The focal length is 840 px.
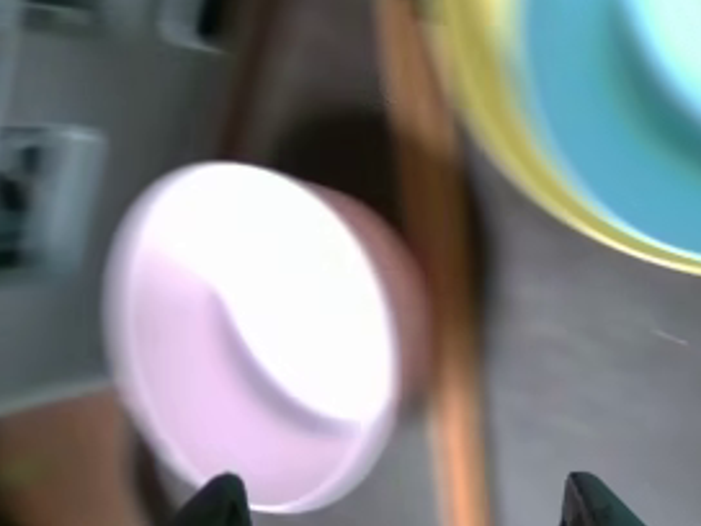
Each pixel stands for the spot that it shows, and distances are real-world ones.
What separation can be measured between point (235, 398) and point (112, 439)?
0.346 ft

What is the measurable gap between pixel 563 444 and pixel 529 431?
0.48 inches

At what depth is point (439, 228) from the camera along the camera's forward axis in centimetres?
28.8

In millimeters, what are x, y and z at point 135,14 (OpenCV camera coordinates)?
(-74, -86, 290)

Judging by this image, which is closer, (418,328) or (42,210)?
(418,328)

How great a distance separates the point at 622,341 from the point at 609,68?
0.279ft

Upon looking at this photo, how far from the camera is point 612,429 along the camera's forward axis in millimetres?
267

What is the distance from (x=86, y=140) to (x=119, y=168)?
2.0cm

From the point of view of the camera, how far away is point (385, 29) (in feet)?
0.949

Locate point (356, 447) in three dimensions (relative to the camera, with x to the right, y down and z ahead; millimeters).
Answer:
(3, 58, 269)

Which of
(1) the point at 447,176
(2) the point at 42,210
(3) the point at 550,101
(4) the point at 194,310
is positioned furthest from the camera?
(4) the point at 194,310

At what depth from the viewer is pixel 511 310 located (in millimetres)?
280

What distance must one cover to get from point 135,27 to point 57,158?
5.4 centimetres

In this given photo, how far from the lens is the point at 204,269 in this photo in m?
0.335

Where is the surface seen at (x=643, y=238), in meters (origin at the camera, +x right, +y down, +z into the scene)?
(0.075, -0.006, 0.209)

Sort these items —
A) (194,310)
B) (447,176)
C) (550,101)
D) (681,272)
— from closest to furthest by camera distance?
(550,101), (681,272), (447,176), (194,310)

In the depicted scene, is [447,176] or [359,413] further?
[359,413]

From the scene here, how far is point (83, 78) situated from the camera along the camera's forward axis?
0.942 feet

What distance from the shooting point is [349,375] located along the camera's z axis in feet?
1.052

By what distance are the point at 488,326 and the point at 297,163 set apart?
96 millimetres

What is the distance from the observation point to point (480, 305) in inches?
11.27

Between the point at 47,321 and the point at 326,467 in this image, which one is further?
the point at 47,321

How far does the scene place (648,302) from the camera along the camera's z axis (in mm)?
254
